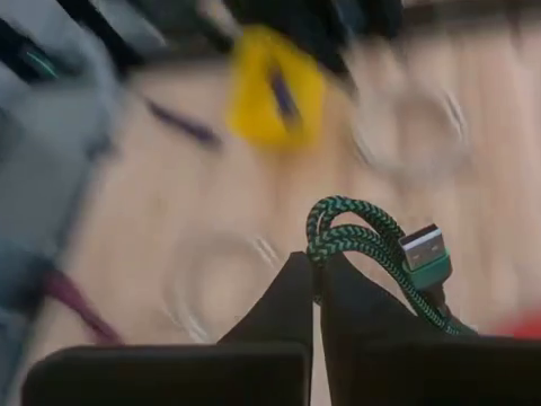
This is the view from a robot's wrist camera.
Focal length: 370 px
Measure the straight-line distance from pixel (324, 214) to pixel (414, 125). Use mm. A rough figure will do.
roughly 413 mm
Could you figure out which of pixel (324, 214) and pixel (278, 235) is farther away?
I think pixel (278, 235).
What is the distance between the camera and pixel (414, 125) in mm? A rough figure will do.
That's 480 mm.
